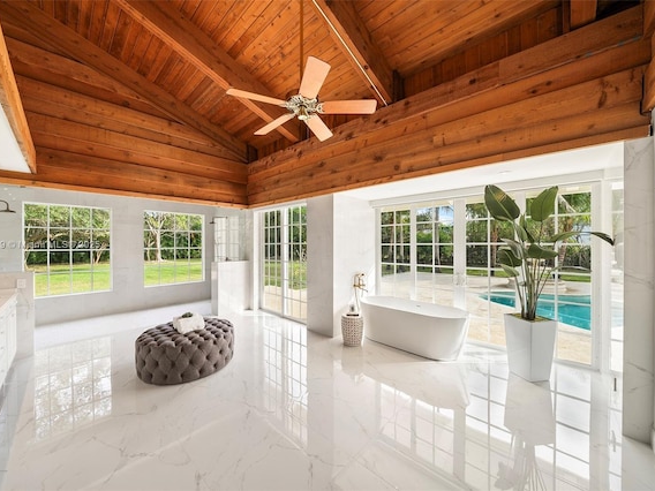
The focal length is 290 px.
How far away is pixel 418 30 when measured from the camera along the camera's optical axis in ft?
9.56

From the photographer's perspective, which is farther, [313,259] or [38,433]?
[313,259]

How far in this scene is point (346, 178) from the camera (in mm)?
4132

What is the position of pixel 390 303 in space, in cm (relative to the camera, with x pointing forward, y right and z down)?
(473, 103, 96)

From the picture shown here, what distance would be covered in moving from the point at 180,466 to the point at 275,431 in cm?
68

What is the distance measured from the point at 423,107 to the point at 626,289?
2412 mm

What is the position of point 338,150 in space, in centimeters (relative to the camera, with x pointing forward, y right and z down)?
(423, 16, -141)

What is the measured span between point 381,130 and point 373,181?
638mm

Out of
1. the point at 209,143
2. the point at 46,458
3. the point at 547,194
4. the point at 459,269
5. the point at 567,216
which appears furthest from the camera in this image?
the point at 209,143

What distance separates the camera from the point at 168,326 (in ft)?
11.5

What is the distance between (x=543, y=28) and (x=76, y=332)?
736cm

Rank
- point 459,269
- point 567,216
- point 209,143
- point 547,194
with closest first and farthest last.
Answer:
point 547,194 < point 567,216 < point 459,269 < point 209,143

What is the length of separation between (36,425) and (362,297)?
3946 mm

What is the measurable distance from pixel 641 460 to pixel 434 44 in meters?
3.83

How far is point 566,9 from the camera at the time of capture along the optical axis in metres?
2.43

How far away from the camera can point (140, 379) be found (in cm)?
310

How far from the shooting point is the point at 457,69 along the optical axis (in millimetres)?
3058

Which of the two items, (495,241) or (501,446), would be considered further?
(495,241)

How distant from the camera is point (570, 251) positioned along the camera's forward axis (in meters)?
3.46

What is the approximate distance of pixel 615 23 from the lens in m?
2.23

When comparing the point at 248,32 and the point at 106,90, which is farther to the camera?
the point at 106,90

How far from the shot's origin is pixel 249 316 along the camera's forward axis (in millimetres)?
5783

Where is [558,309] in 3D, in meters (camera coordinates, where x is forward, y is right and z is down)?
(3.49, 2.77, 0.77)
